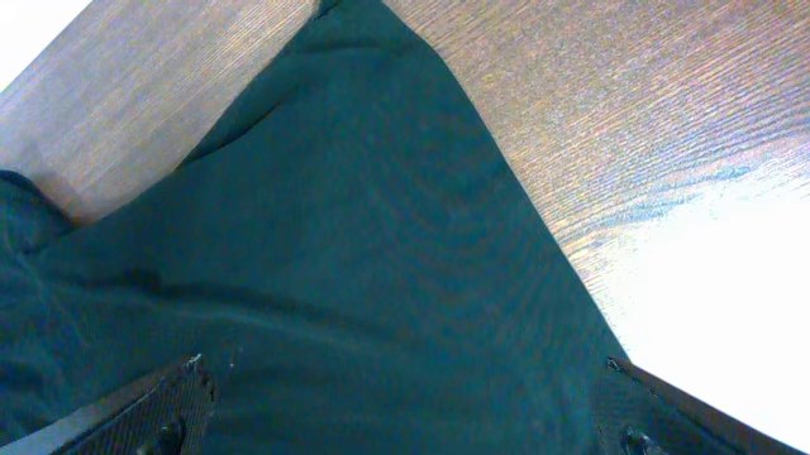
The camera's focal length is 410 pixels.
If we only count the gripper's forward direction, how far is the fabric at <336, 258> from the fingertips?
21.9 centimetres.
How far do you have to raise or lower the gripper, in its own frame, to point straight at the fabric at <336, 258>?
Down by 9.0 centimetres.
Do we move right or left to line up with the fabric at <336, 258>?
Left.
